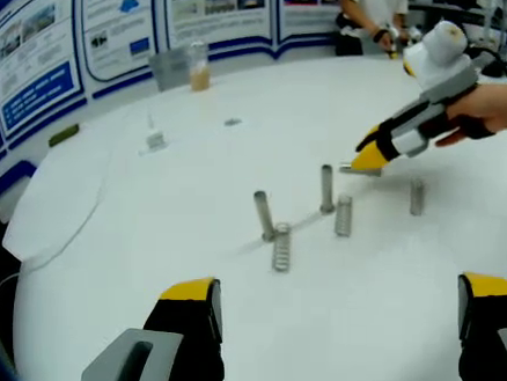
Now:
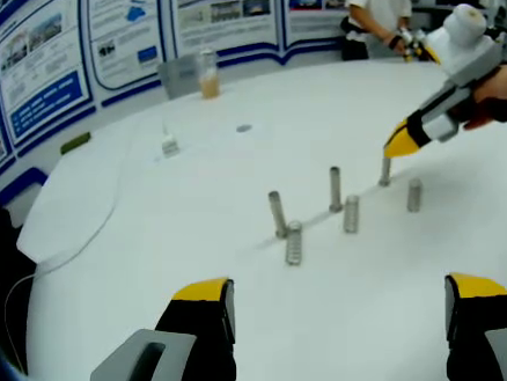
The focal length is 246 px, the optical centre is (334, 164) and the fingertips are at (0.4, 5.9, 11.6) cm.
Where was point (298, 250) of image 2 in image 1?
[286, 255]
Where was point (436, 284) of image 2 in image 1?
[430, 291]
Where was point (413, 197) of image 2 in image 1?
[416, 199]
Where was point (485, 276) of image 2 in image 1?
[498, 275]
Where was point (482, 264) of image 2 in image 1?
[481, 270]
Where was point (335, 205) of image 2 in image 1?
[326, 206]
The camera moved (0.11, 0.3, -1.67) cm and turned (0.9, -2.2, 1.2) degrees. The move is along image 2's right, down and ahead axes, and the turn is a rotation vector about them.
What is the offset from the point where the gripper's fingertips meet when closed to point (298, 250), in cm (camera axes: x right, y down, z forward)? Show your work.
In image 1: (286, 255)
Lens distortion: small
Corrected for the turn = (286, 255) rotated by (-0.9, 2.2, -1.2) degrees = (297, 260)
Disparity in y = 260 − 250 = 10 px
Pixels from centre = 260 − 164 = 96 px
Depth = (focal length × move down − pixels from centre × move ahead) ÷ disparity = (246 × 0.3 − 96 × (-1.67)) ÷ 10 = (73.8 − (-160.32)) ÷ 10 = 234.12 ÷ 10 = 23.4 cm
Right of the camera ≈ -3.6 cm
Down from the camera ≈ 8.7 cm
From the fingertips = (right, down, depth) − fingertips = (-3.6, 8.7, 23.4) − (0.4, 5.9, 11.6) = (-4.0, 2.8, 11.8) cm
Would the fingertips close on that exact spot? no
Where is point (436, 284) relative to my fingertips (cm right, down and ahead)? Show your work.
In image 1: (430, 291)
Lens distortion: too large to triangulate
Depth by eye ≈ 20.0 cm
Right of the camera ≈ 9.7 cm
Down from the camera ≈ 11.4 cm
From the fingertips = (right, down, depth) − fingertips = (9.7, 11.4, 20.0) − (0.4, 5.9, 11.6) = (9.3, 5.5, 8.4) cm
Would the fingertips close on that exact spot? no
